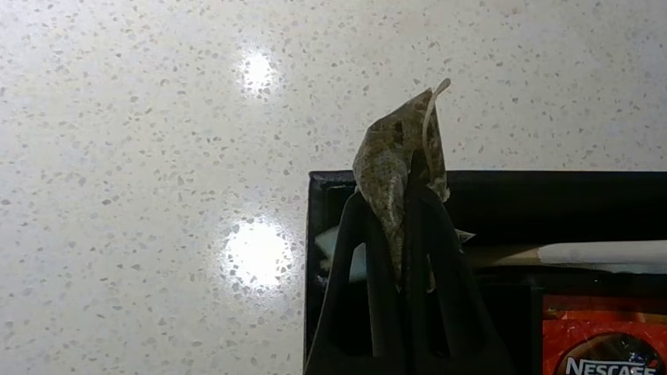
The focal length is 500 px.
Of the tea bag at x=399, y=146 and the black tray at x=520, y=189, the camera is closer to the tea bag.
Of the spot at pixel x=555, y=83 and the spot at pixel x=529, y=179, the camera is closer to the spot at pixel x=529, y=179.
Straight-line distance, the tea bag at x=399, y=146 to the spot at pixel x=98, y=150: 0.225 metres.
